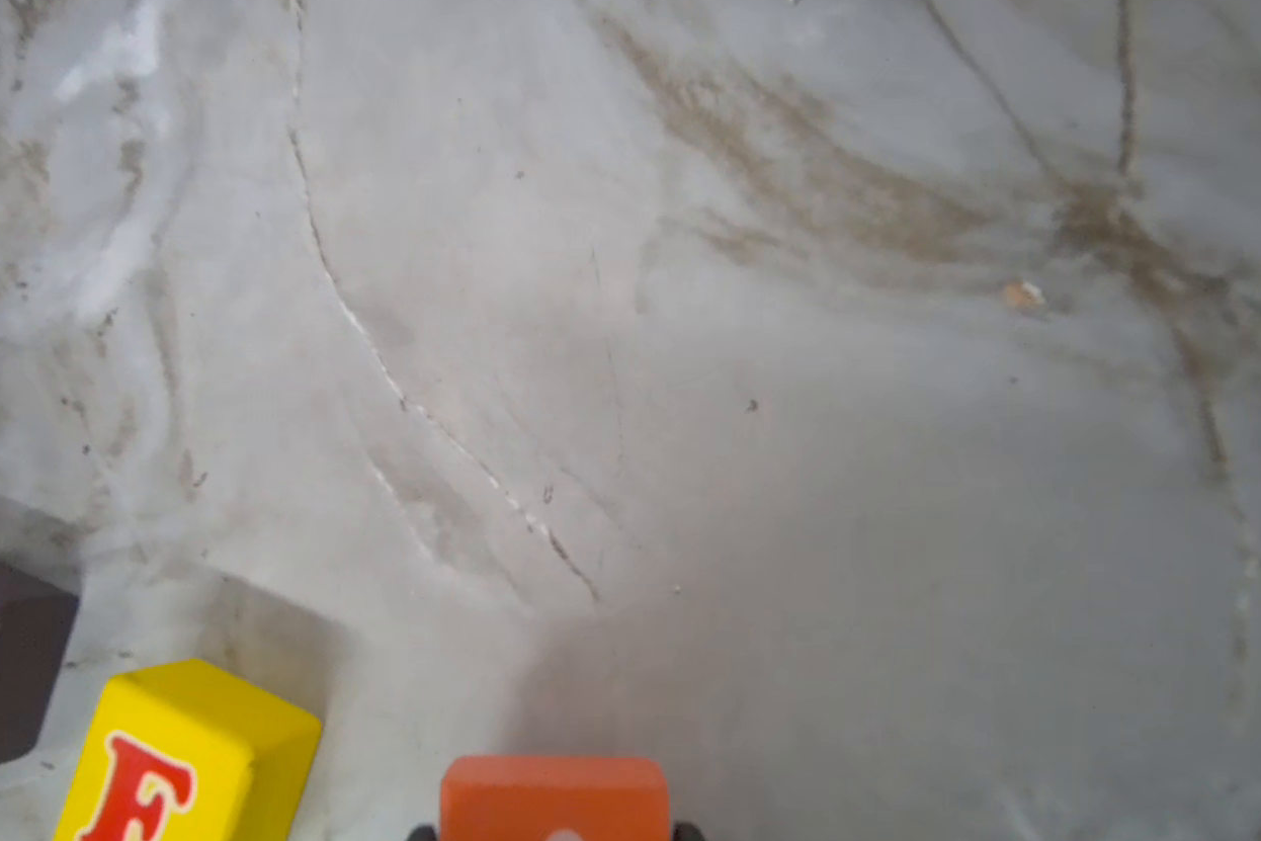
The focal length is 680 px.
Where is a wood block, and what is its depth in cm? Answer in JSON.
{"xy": [195, 763], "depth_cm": 10.0}
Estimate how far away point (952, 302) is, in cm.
10.3
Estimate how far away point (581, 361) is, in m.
0.114
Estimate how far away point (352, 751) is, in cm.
11.6
